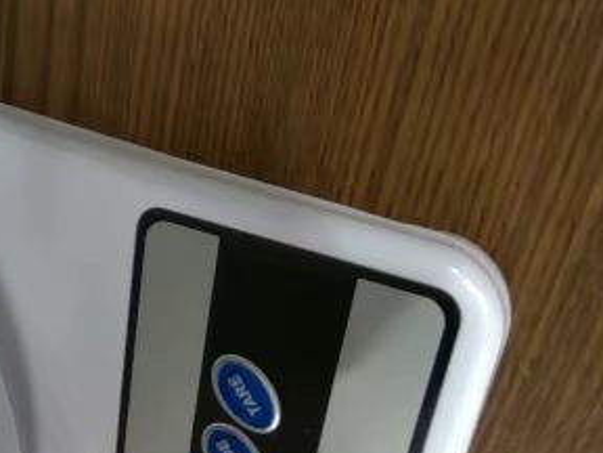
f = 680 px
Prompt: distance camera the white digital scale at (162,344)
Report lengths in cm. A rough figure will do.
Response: Roughly 12 centimetres

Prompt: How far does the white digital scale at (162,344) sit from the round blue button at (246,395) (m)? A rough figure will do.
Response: Roughly 0.02 metres

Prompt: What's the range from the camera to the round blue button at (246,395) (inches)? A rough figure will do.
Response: Roughly 5 inches

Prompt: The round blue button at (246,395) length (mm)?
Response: Roughly 15 millimetres

